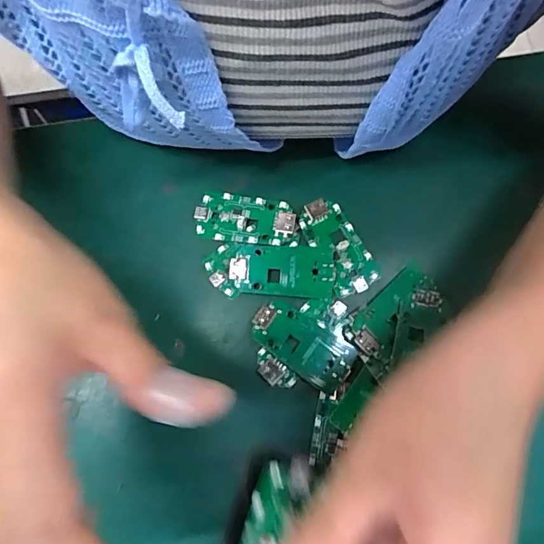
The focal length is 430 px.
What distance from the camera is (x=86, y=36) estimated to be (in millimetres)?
184

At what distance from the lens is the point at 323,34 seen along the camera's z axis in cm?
18.6

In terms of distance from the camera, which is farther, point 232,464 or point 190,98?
point 232,464

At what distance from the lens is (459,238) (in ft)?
0.907

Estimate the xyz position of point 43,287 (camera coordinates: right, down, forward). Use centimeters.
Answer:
(-7.8, 0.5, 14.5)

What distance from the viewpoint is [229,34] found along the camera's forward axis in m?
0.182

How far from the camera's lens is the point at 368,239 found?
27.3 centimetres

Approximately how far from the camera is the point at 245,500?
171mm

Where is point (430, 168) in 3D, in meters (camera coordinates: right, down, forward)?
(0.115, -0.076, 0.310)

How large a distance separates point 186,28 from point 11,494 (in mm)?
178

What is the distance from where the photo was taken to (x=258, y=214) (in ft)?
0.894

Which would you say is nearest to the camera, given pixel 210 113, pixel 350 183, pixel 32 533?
pixel 32 533

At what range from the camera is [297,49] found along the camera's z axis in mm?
191

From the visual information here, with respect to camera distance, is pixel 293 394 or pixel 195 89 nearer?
pixel 195 89

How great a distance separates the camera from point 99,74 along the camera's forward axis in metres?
0.209

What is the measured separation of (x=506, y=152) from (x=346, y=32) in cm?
17.3

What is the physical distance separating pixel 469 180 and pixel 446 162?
2.3 cm

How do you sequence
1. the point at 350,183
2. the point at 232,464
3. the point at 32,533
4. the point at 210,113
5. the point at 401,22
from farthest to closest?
the point at 350,183, the point at 232,464, the point at 210,113, the point at 401,22, the point at 32,533

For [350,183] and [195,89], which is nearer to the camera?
[195,89]

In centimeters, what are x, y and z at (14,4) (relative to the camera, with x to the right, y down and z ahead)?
(-11.6, -12.0, 19.2)

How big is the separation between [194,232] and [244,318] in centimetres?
6.5

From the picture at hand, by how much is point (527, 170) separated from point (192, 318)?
0.241 m

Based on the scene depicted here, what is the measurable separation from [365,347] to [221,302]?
9.1cm
